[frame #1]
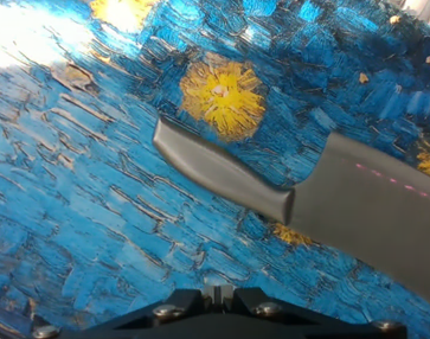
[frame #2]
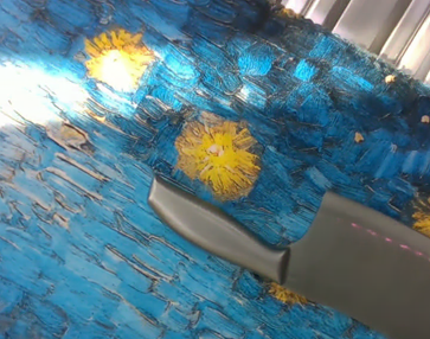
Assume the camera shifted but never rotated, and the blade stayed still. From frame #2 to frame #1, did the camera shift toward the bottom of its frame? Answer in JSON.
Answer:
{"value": "yes"}
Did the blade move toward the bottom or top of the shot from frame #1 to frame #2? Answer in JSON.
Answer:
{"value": "bottom"}
